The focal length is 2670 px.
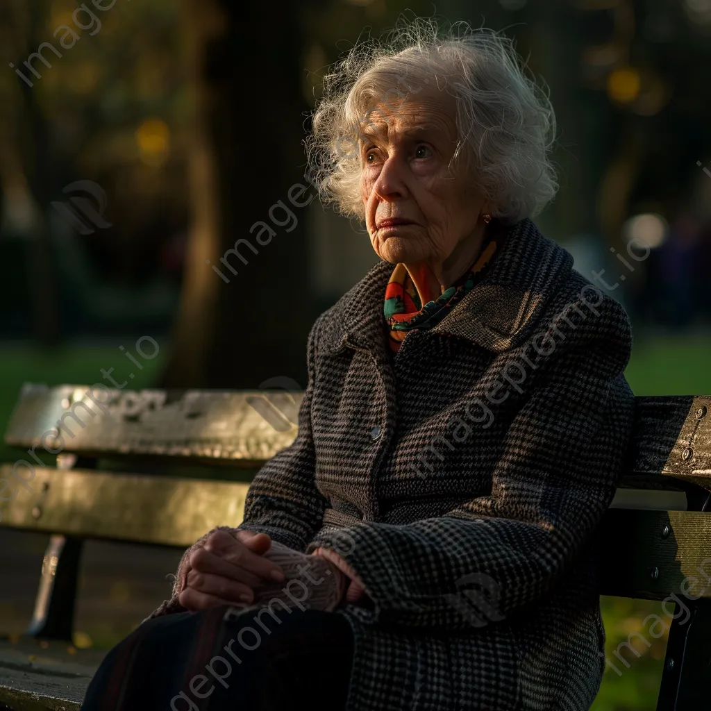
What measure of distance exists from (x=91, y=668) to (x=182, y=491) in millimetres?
735

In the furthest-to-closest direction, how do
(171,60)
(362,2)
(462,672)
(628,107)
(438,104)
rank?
(628,107) > (171,60) > (362,2) > (438,104) > (462,672)

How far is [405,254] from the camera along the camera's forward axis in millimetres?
6172

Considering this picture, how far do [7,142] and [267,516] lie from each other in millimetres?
48607

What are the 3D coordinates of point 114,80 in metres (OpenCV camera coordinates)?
(-3.88, -4.43, 42.87)

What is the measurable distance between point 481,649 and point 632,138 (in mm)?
48542

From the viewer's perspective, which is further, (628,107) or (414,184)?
(628,107)

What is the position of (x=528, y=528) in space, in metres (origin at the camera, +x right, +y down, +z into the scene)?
(0.34, 0.35, 5.32)

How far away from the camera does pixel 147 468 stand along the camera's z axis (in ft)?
62.6

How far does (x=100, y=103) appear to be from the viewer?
5600cm

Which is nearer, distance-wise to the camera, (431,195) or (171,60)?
(431,195)

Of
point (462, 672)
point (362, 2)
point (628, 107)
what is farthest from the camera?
point (628, 107)

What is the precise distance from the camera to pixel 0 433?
28.4 metres

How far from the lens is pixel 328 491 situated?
21.0ft

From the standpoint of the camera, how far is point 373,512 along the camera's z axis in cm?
595

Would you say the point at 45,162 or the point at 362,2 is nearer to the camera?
the point at 362,2

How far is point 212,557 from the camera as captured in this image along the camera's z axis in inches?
210

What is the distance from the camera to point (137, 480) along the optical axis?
8414 mm

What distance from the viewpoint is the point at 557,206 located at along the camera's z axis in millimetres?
23328

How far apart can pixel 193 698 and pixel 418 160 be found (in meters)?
1.88

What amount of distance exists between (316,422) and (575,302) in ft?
3.29

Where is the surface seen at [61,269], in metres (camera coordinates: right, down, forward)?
(-7.74, -2.26, 70.19)

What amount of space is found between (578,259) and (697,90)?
104 ft
